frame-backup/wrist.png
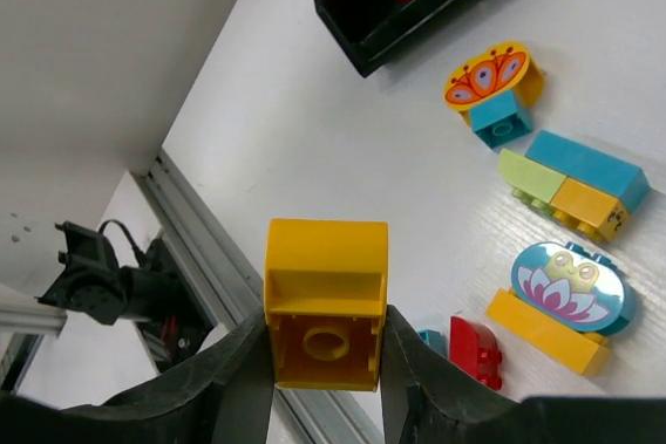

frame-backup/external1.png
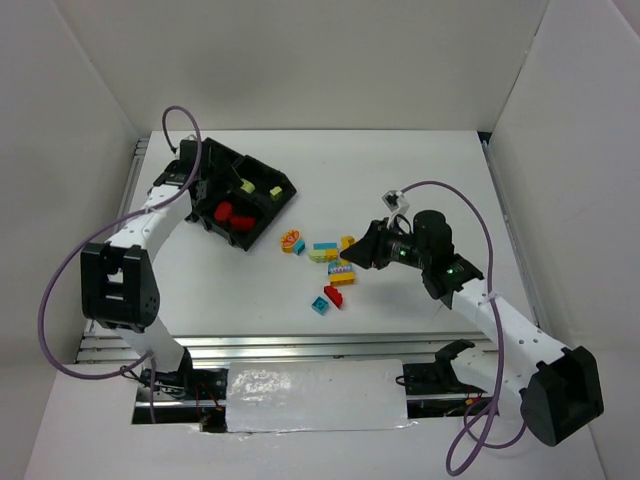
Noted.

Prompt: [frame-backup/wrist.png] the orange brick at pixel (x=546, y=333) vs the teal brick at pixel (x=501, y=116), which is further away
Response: teal brick

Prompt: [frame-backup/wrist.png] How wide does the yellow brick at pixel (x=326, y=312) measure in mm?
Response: 34

